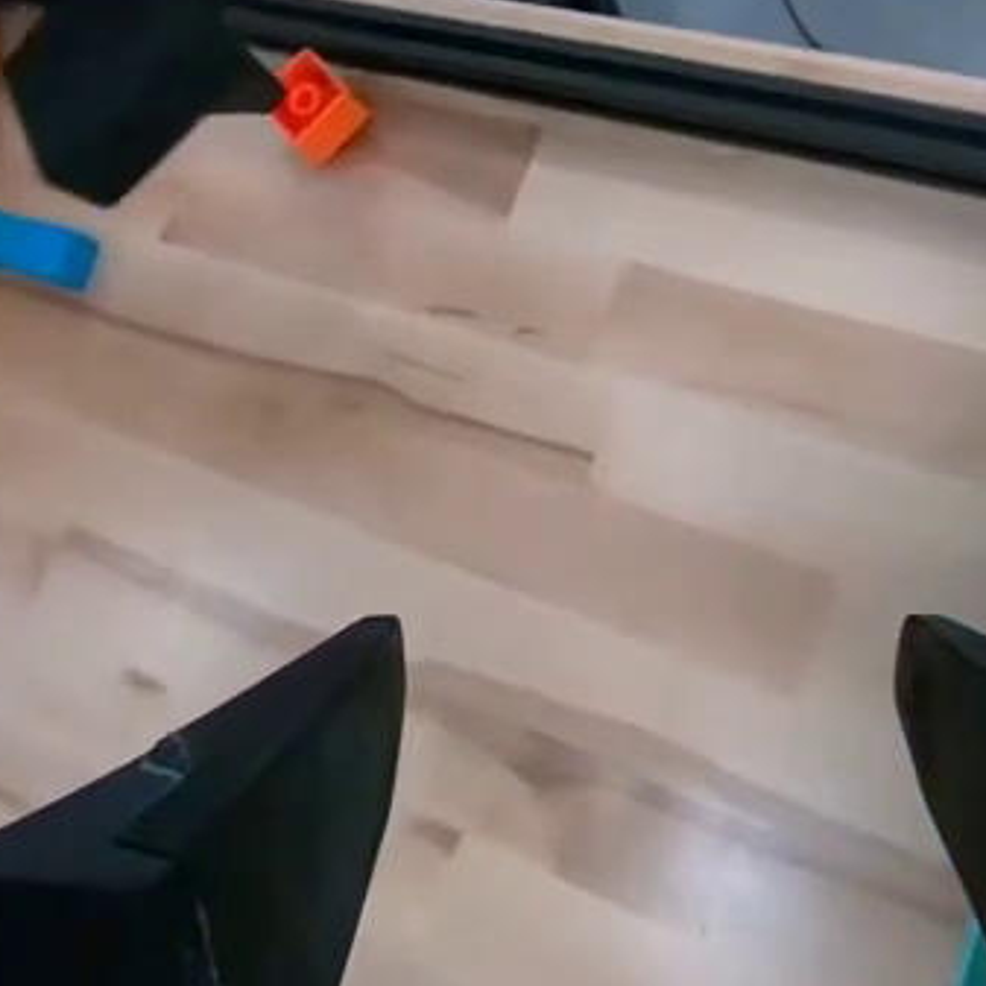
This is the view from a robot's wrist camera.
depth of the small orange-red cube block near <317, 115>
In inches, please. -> The small orange-red cube block near <317, 115> appears at a camera distance of 15.4 in.
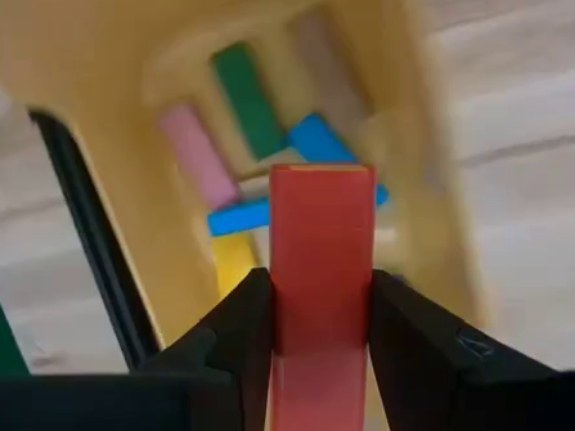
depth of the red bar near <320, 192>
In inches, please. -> The red bar near <320, 192> appears at a camera distance of 3.5 in.
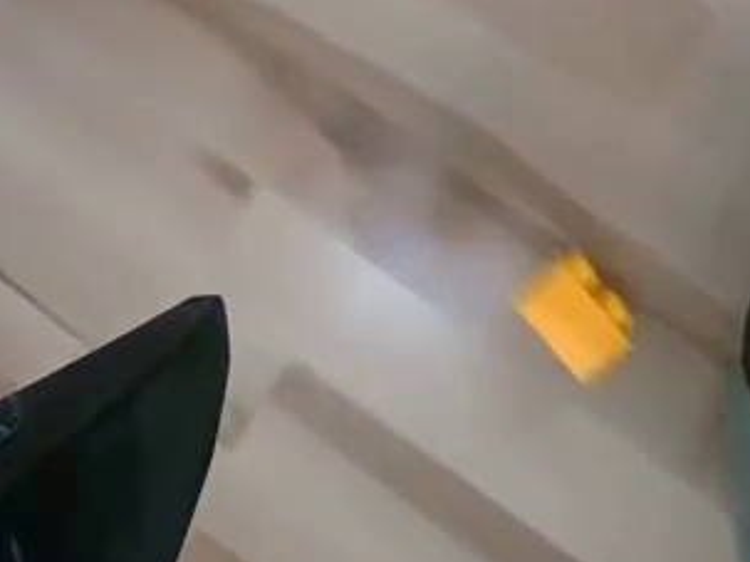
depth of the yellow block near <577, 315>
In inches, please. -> The yellow block near <577, 315> appears at a camera distance of 9.4 in.
